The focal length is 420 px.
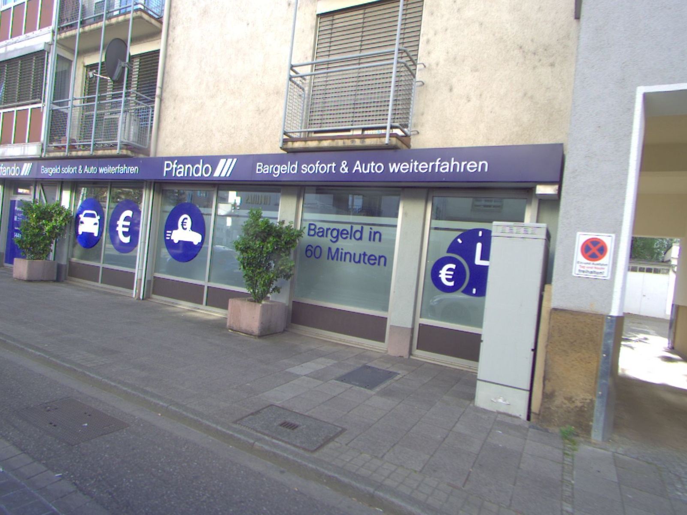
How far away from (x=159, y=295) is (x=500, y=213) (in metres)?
7.15

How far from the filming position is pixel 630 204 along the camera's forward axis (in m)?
3.91

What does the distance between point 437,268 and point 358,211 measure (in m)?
4.20

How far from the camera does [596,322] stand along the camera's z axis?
3915 millimetres

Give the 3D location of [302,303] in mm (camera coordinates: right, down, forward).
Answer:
(-702, 759, 7186)

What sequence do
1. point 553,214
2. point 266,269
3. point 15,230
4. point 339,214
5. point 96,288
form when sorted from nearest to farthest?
1. point 553,214
2. point 266,269
3. point 339,214
4. point 96,288
5. point 15,230

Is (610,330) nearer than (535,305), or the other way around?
(610,330)

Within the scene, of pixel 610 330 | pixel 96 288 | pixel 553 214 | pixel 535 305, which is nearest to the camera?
pixel 610 330

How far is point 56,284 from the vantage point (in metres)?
10.1

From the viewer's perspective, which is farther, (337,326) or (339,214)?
(339,214)

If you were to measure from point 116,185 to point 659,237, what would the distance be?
1482 cm

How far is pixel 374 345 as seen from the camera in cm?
651

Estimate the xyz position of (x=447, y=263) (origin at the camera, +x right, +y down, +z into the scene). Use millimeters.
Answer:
(1484, 84, 6139)

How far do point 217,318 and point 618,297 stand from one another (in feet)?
20.8

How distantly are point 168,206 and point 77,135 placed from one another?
138 inches

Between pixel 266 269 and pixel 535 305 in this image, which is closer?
pixel 535 305

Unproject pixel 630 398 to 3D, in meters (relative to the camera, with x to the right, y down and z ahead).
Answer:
(3.78, 1.79, 5.65)

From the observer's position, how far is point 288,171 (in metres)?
6.82

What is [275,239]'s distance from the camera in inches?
263

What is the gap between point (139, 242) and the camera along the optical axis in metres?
9.04

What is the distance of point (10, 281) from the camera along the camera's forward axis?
32.4ft

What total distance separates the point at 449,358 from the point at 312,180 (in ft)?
10.7

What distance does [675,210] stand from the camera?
1210cm
